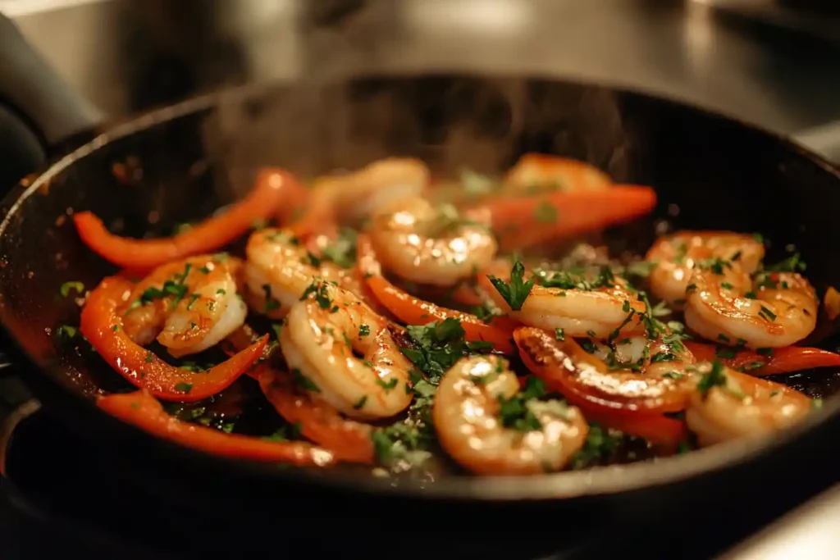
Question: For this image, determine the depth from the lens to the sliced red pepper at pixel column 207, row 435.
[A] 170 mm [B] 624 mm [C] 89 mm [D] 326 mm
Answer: D

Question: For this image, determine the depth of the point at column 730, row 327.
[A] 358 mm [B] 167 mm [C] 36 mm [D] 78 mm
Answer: A

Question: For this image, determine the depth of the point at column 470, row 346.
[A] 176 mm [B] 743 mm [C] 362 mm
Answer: C

